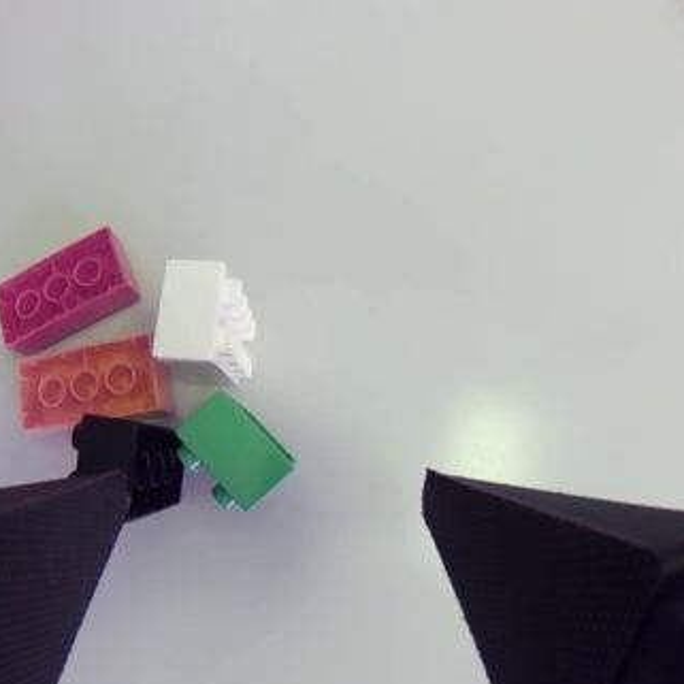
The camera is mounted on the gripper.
Jaw opening for the green brick?
About 2.1 cm

I'd like the distance from the camera to the green brick.
About 13.5 cm

Along its longest axis, how long is the green brick?
About 3.1 cm

